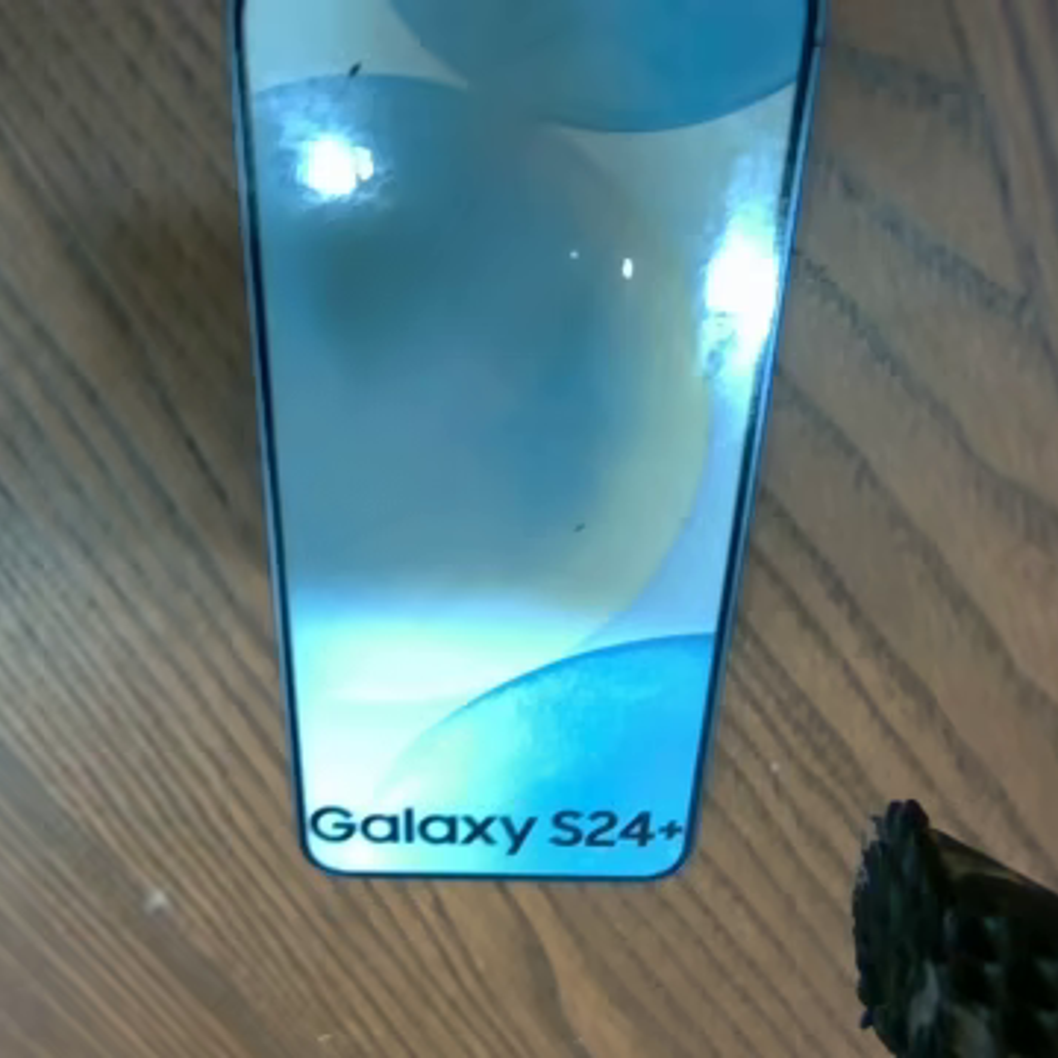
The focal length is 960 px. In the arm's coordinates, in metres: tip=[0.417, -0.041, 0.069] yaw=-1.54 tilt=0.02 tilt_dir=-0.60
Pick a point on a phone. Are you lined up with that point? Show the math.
Phone: at (527, 442)
Going straight down, the gripper lands at: (413, 567)
Gap right in the picture ≈ 0.017 m
Gap up in the picture ≈ 0.022 m
Picture right, in the arm's axes = (cos(yaw), sin(yaw)) = (cos(-1.54), sin(-1.54)) = (0.031, -1.000)
Picture up, in the arm's axes = (-sin(yaw), cos(yaw)) = (1.000, 0.031)
Move = gap right · picture right + gap up · picture up = 0.017 · (0.031, -1.000) + 0.022 · (1.000, 0.031) = (0.023, -0.016) m
Target = tip + move = (0.417, -0.041) + (0.023, -0.016) = (0.440, -0.057) m
Length of the move = √(0.023² + (-0.016)²) = 0.028 m
Lined up (within 0.02 m)? 0.028 ≥ 0.02, so no
